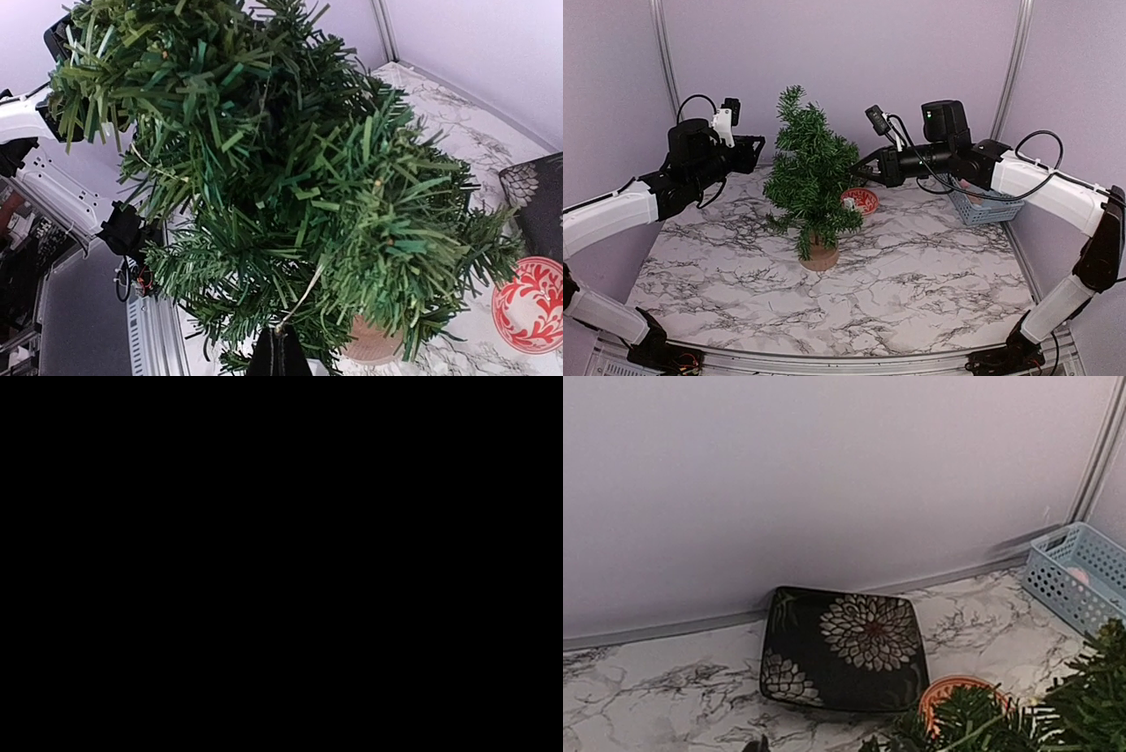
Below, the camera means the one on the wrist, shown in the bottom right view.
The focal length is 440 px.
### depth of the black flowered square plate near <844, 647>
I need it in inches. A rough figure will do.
21 in.

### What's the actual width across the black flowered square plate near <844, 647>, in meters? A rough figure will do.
0.20 m.

